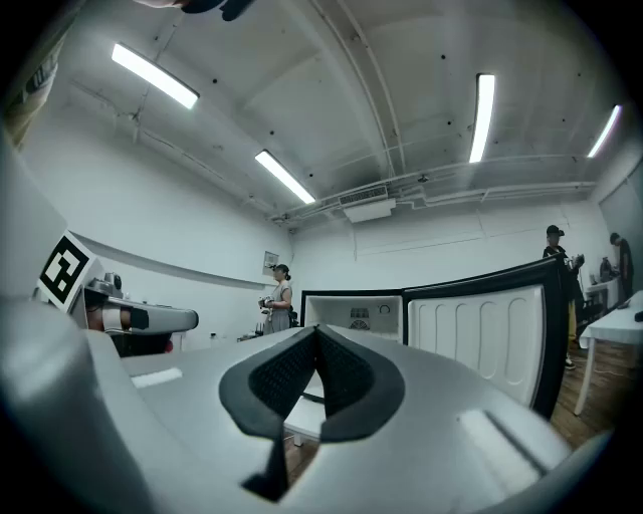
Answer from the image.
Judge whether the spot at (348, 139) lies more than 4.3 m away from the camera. no
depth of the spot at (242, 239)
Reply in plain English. Roughly 2.86 m.
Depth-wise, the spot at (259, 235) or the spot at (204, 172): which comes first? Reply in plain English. The spot at (204, 172) is in front.
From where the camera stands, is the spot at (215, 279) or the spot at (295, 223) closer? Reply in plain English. It looks like the spot at (215, 279) is nearer.
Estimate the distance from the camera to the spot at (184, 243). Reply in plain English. Somewhere near 1.87 m.
